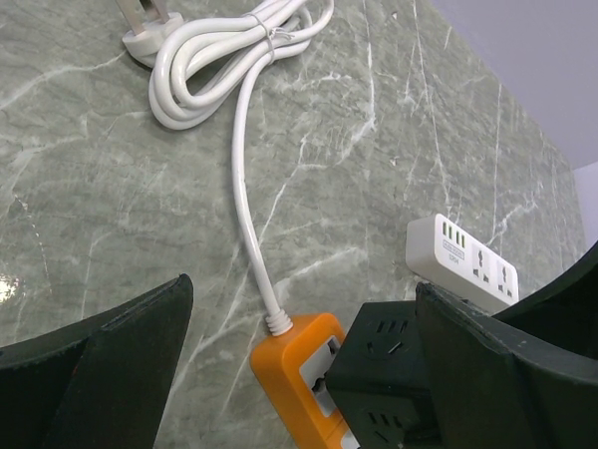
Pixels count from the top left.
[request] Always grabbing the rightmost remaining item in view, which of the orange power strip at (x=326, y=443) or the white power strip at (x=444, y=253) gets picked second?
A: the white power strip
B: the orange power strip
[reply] B: the orange power strip
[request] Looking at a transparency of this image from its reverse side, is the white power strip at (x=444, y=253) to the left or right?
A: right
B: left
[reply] B: left
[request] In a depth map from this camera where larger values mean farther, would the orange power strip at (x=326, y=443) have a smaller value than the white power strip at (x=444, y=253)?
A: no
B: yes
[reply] B: yes
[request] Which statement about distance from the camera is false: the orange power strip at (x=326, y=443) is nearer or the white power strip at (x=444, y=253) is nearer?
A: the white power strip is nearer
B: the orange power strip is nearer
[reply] A: the white power strip is nearer
